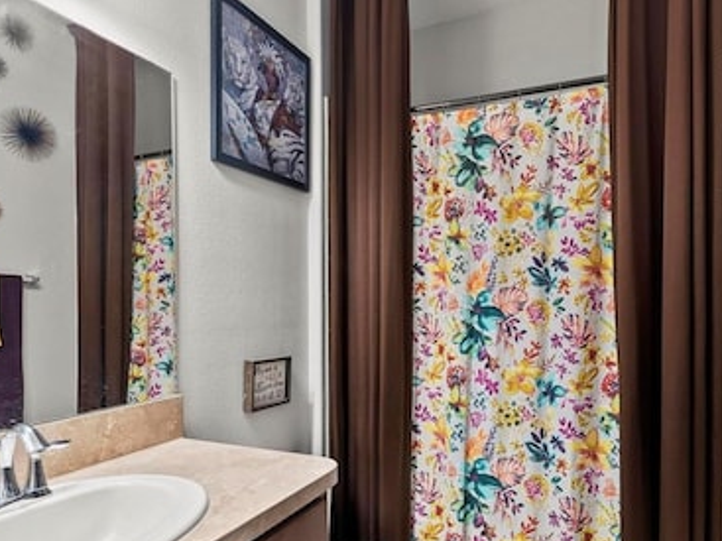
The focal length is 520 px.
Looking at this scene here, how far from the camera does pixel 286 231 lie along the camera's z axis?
1829 mm

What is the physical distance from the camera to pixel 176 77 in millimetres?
1411

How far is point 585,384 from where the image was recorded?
166 centimetres

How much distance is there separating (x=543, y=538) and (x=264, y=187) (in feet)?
4.92

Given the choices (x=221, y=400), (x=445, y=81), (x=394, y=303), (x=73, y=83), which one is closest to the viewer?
(x=73, y=83)

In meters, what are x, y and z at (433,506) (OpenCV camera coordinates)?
(0.27, 0.86, 1.84)

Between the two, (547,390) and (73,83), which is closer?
(73,83)

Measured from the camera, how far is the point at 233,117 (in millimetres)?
1567

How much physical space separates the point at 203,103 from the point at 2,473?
40.0 inches

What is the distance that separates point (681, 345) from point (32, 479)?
1.51 m

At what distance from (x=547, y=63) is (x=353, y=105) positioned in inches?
35.8

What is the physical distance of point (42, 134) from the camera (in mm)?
1110

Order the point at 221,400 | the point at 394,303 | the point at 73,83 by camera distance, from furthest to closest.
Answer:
the point at 394,303 → the point at 221,400 → the point at 73,83

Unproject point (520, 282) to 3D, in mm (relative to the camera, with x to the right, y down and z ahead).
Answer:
(549, 44, 1759)

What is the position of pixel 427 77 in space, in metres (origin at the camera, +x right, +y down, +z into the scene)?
(0.32, -0.89, 2.45)

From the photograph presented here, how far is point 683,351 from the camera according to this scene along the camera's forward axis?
4.46 feet

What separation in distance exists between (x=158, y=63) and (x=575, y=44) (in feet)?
5.42

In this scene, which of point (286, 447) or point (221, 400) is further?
point (286, 447)

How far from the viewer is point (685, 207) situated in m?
1.38

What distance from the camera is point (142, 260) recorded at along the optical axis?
4.31 feet

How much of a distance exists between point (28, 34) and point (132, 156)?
31 centimetres

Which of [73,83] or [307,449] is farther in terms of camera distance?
[307,449]

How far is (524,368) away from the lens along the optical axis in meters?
1.75
